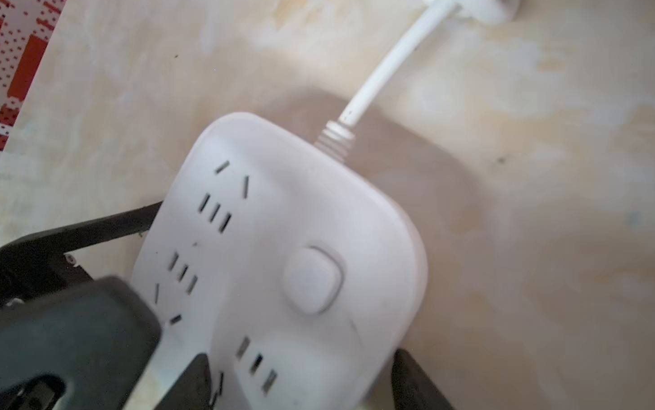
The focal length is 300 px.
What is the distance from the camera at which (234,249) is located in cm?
9.8

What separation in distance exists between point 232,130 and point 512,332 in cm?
10.6

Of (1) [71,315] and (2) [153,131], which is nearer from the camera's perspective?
(1) [71,315]

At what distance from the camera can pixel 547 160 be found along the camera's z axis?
0.095m

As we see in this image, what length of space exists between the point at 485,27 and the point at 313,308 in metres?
0.101

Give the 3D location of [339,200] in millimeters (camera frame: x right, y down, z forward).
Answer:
(3, -1, 87)

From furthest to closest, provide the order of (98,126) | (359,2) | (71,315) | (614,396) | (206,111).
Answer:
(98,126) → (206,111) → (359,2) → (614,396) → (71,315)

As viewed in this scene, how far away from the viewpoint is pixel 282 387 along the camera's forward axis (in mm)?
85

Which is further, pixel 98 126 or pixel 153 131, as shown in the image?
pixel 98 126

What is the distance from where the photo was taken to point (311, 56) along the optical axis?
13.3 centimetres

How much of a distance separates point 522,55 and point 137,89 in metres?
0.205

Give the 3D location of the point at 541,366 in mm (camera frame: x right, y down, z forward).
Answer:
(58, 41, 90)

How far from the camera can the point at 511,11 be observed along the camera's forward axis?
10.0cm

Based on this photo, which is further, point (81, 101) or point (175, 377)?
point (81, 101)

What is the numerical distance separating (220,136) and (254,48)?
6.4 centimetres

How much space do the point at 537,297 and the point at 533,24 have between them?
3.06 inches

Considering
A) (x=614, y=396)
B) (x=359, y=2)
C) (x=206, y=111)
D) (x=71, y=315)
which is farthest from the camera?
(x=206, y=111)

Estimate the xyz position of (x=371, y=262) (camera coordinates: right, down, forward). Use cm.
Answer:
(1.1, 1.4, 8.1)

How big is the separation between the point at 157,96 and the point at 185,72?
0.025m

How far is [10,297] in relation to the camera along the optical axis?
0.115 metres

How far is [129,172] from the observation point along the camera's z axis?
0.177 m

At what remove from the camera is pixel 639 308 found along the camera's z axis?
0.085 meters

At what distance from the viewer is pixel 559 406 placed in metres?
0.088
